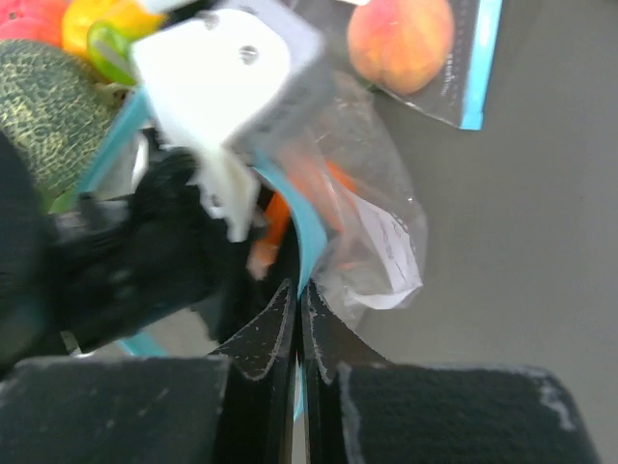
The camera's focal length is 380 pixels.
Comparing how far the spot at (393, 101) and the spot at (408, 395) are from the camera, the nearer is the spot at (408, 395).
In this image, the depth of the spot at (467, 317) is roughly 10.7 inches.
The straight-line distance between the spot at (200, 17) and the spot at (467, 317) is 9.8 inches.
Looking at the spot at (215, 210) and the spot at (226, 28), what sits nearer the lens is the spot at (226, 28).
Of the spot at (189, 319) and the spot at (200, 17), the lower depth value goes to the spot at (200, 17).
